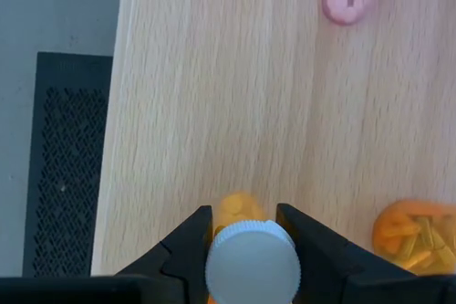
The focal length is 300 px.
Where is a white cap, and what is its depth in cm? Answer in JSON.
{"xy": [253, 266], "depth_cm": 7.5}
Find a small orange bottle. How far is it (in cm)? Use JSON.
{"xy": [435, 237], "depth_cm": 13.1}
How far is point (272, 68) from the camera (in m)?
0.14
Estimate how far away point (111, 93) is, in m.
0.15
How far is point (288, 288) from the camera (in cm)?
7.4
